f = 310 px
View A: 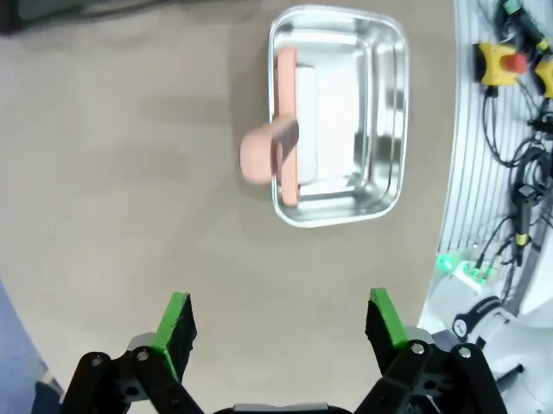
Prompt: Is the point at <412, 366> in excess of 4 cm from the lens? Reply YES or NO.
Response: YES

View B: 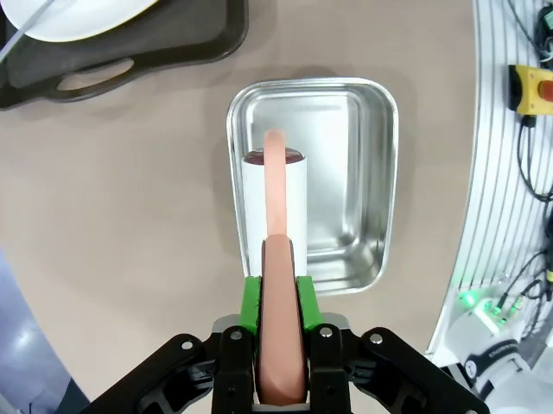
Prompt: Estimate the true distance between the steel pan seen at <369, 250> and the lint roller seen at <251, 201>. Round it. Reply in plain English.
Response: Somewhere around 15 cm.

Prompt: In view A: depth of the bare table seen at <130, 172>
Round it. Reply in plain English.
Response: Approximately 28 cm.

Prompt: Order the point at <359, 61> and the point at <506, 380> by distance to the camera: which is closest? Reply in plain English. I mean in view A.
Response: It looks like the point at <359, 61> is nearer.

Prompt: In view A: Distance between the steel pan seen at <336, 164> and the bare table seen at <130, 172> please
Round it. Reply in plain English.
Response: roughly 21 cm

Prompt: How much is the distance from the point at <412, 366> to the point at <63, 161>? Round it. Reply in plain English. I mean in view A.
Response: About 33 cm apart.

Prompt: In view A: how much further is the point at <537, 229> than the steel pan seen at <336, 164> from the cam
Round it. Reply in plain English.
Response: Depth difference is 35 cm.

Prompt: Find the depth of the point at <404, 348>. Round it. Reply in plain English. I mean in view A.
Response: I'd estimate 9 cm.

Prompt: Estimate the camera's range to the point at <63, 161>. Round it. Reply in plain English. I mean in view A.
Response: Its depth is about 26 cm.

